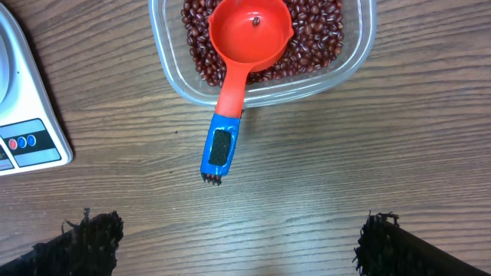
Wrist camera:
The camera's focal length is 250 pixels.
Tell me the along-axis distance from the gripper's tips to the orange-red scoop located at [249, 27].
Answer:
14.7 cm
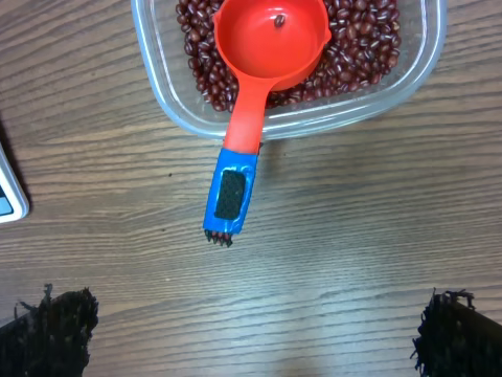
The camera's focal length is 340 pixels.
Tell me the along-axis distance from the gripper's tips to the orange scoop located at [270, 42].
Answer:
14.3 cm
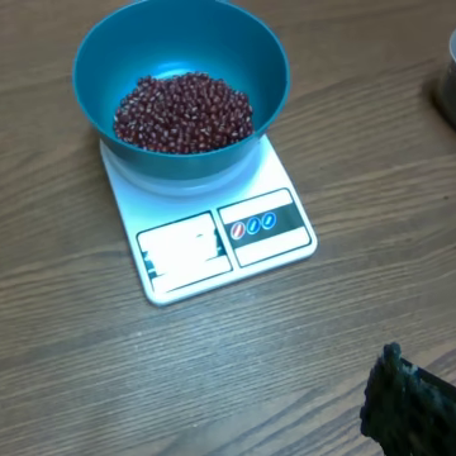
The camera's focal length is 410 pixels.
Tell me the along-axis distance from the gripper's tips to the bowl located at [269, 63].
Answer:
29.9 cm
